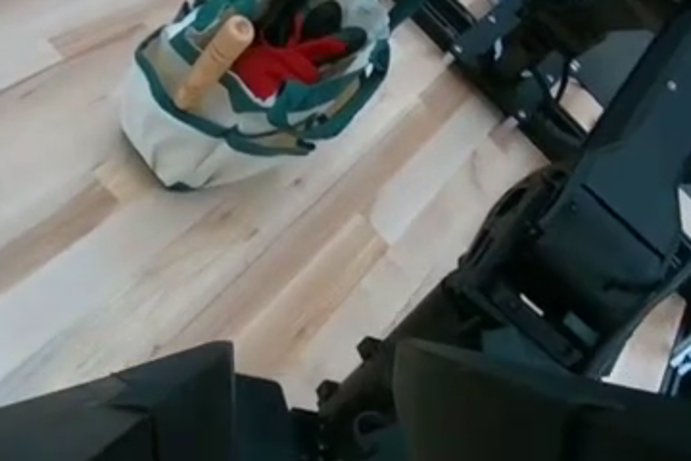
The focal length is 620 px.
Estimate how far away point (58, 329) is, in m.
0.426
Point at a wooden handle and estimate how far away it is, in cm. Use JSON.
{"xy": [233, 37], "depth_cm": 33.3}
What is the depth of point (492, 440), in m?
0.076
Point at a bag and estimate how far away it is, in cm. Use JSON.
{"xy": [208, 145], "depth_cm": 43.3}
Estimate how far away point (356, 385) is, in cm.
36.3
